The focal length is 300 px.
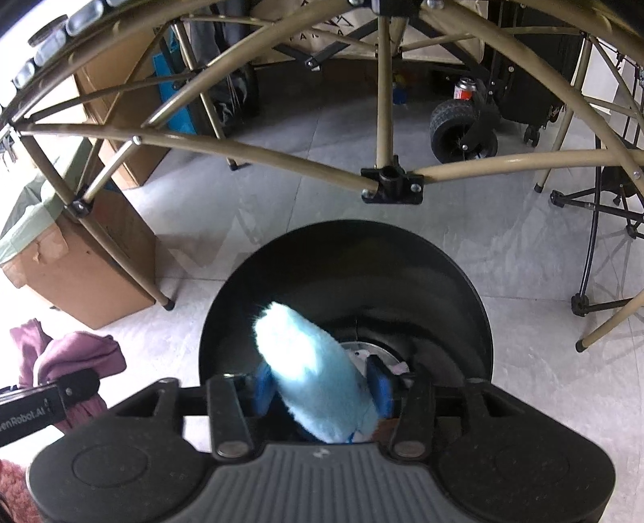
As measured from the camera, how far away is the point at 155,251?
659 mm

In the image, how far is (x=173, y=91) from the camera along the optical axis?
2.470ft

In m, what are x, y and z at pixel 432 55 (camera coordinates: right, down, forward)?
(0.237, -0.459, 0.510)

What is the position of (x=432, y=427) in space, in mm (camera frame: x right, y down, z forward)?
(26, 39, 60)

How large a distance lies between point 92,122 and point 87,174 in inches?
19.78

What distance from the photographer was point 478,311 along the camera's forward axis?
0.20 m

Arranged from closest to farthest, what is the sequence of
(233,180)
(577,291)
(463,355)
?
(463,355) < (577,291) < (233,180)

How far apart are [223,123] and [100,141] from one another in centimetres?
39.9

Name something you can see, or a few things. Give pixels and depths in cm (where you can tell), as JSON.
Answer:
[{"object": "cart wheel", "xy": [462, 128], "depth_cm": 60.3}, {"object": "scrunchie", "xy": [67, 354]}]

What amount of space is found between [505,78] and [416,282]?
549 mm

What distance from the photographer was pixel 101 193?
1.513ft

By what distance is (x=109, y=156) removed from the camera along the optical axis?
692mm

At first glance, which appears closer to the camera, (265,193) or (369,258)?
(369,258)

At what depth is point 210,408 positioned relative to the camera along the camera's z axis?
6.9cm

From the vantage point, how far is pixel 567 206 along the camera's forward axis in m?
0.59

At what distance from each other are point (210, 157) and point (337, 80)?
62.6 centimetres

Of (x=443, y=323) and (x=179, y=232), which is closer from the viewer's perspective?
(x=443, y=323)

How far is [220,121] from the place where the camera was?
68.6cm
